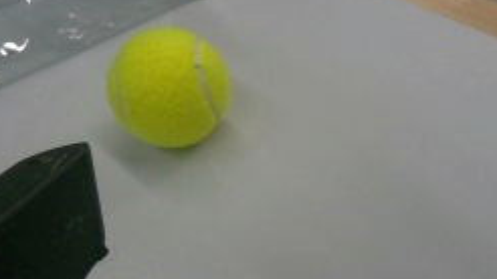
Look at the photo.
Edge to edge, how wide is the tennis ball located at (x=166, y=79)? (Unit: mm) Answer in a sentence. The tennis ball located at (x=166, y=79) has a width of 63 millimetres.
